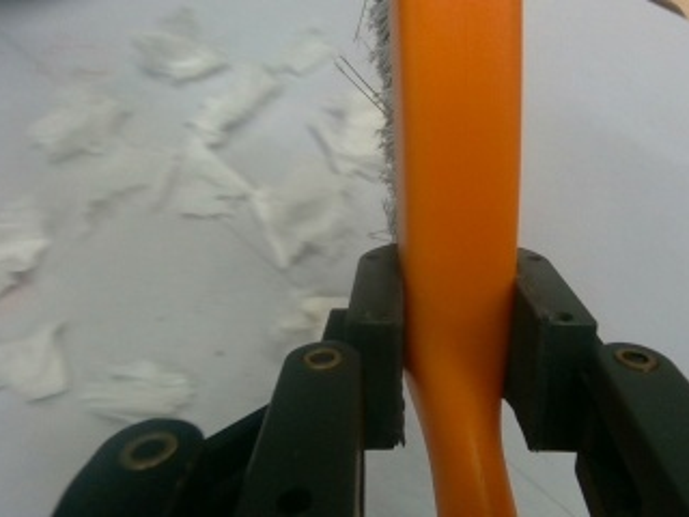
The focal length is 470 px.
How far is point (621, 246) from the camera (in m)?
0.238
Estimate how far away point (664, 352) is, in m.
0.217
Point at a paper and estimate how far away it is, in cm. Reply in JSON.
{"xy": [141, 393], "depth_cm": 20.5}
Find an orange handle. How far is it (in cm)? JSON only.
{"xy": [455, 37], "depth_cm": 7.8}
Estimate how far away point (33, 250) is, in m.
0.237
